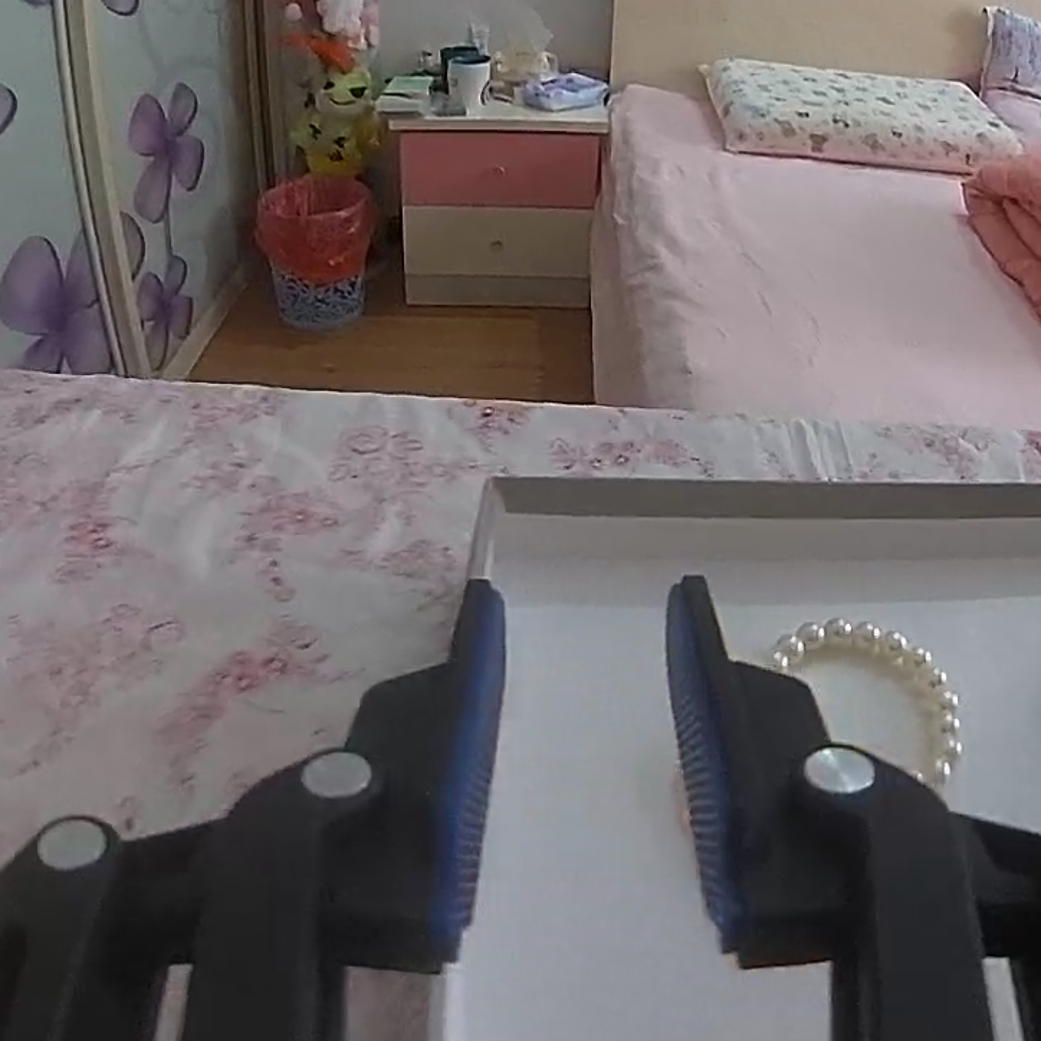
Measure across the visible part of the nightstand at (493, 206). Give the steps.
True span: about 45.2 cm
Opposite edges: (492, 304), (496, 104)
Apparent span = sqrt((496 - 492)^2 + (304 - 104)^2) = 200 px
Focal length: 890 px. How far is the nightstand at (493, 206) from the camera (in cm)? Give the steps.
Depth = focal length * true span / apparent span = 890 * 45.2 / 200 = 201.1 cm
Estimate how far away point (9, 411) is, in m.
0.353
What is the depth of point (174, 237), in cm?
165.0
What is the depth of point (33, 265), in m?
1.164
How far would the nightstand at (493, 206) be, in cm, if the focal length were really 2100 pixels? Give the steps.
Depth = focal length * true span / apparent span = 2100 * 45.2 / 200 = 474.6 cm
